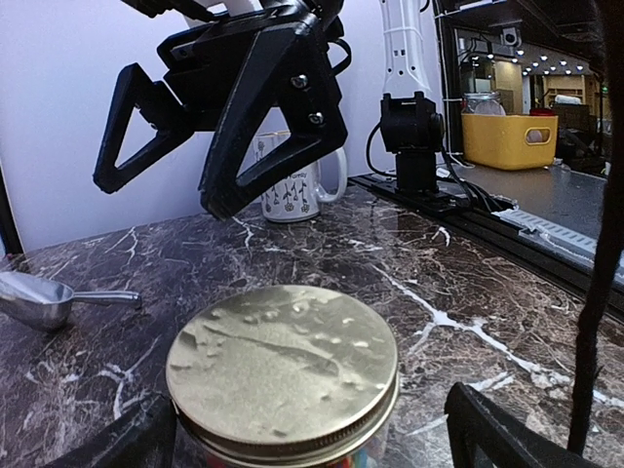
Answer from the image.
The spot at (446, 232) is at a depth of 359mm.
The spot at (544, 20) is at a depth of 579mm.
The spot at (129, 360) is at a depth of 204mm.
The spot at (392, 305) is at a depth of 242mm.
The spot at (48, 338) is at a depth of 228mm.
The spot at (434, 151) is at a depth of 441mm.
